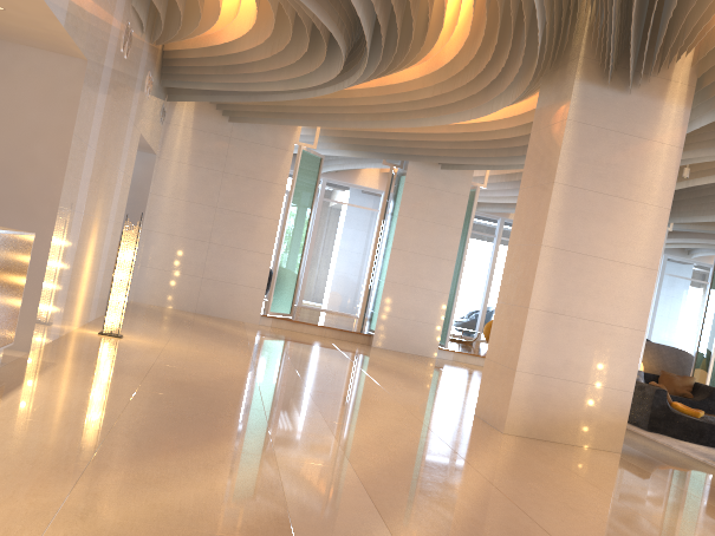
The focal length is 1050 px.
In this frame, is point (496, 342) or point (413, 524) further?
point (496, 342)

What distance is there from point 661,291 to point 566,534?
2354 cm

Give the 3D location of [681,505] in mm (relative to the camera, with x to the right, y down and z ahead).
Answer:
(2432, 1795, 7617)

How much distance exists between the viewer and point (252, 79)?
15.0 meters

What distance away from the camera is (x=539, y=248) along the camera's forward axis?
398 inches

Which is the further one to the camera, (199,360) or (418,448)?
(199,360)

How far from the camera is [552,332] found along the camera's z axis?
10.1 m

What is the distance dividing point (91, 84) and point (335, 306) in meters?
17.5

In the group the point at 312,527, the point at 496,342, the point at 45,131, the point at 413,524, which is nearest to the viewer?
the point at 312,527

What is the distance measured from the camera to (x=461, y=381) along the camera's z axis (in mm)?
15371

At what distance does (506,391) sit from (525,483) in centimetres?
290

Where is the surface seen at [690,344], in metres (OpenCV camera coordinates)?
(9.29, 2.12, 28.40)

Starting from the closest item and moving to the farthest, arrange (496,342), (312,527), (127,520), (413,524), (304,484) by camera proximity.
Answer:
(127,520), (312,527), (413,524), (304,484), (496,342)

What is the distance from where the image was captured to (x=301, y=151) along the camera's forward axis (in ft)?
64.7

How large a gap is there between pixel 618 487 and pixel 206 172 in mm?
12856

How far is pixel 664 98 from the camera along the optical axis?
10196 millimetres

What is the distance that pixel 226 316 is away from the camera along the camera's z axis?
19525mm

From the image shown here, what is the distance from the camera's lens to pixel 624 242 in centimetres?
1017

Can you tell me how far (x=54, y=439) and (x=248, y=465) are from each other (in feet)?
3.51

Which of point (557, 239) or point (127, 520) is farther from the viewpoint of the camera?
point (557, 239)

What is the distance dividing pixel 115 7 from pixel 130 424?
202 inches

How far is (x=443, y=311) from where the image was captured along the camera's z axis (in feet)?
64.7

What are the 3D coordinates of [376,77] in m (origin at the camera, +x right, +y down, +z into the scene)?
(0.26, -2.44, 13.59)
